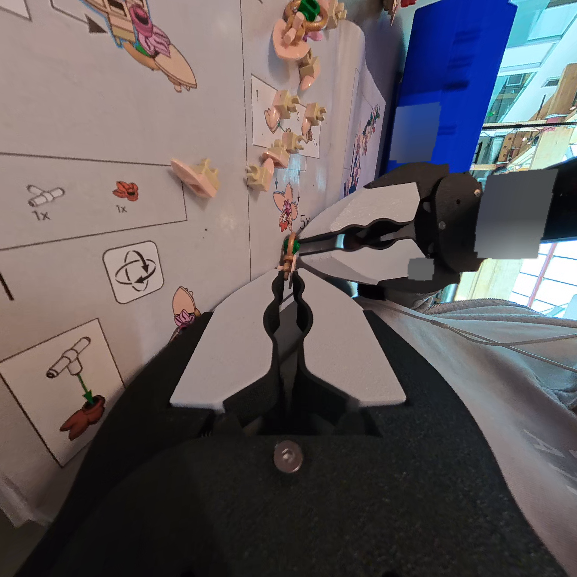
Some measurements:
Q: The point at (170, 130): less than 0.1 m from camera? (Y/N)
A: Y
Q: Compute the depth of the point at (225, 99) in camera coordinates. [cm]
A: 8.7 cm
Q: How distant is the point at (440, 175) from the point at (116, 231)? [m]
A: 0.197 m
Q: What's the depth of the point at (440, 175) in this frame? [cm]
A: 17.1 cm
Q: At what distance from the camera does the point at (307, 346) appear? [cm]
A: 8.0 cm
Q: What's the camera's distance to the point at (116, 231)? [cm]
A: 6.5 cm
